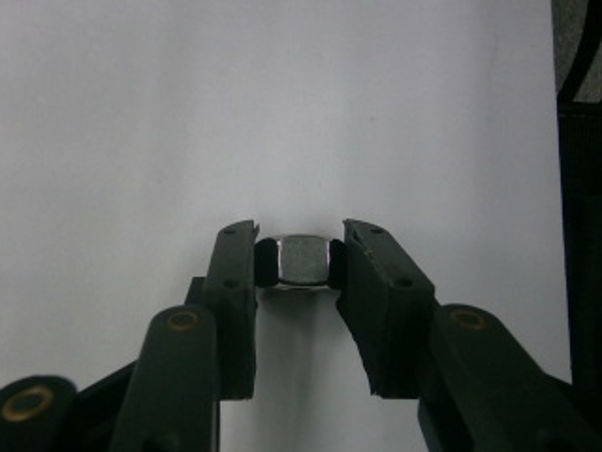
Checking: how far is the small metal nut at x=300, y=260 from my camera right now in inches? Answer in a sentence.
I'd estimate 3.3 inches.
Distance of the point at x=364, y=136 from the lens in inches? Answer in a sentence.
I'd estimate 5.0 inches.
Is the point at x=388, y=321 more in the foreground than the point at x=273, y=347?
yes
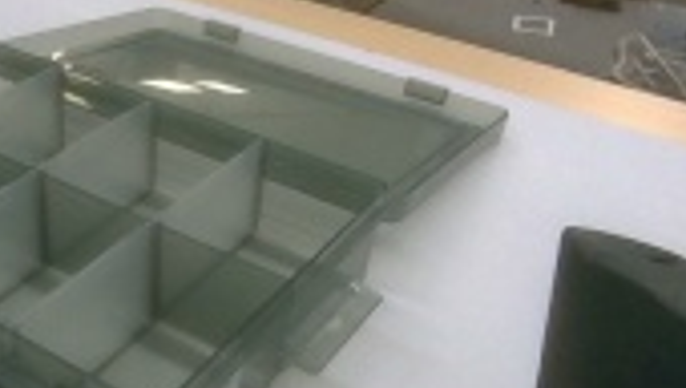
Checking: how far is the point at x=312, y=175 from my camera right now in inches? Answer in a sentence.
I'd estimate 12.3 inches.
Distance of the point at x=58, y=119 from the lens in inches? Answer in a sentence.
I'd estimate 13.9 inches.
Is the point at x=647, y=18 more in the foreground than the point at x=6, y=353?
no
